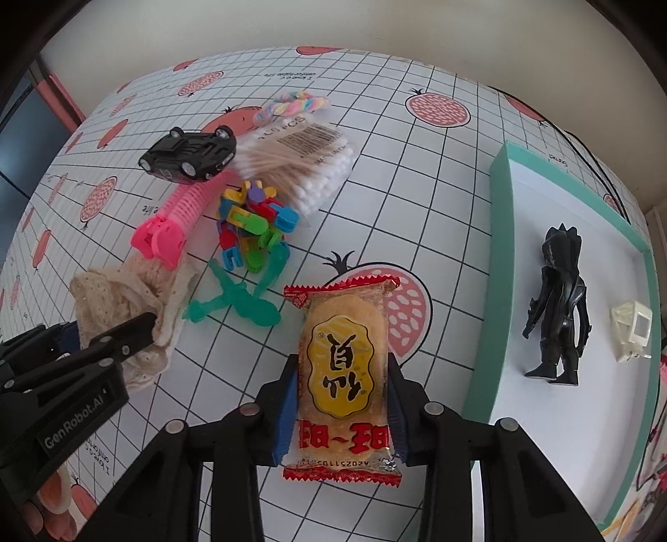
Calculate the distance from the teal tray at (500, 234) to the point at (374, 352). (in millimeters) ~132 millimeters
Work out how far the table at (417, 200) is from the point at (484, 377). (in millimeters) ~131 millimeters
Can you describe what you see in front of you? A black gripper is around a packaged snack on a white grid-patterned cloth with fruit prints, with a pile of small toys, a cloth and a bag of cotton swabs to the left and a tray holding two small objects to the right.
Depth reading at the point at (241, 285) in millimeters? ~159 millimeters
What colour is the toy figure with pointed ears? The figure with pointed ears is black.
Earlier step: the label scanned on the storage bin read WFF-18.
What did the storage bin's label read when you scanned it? It read WFF-18.
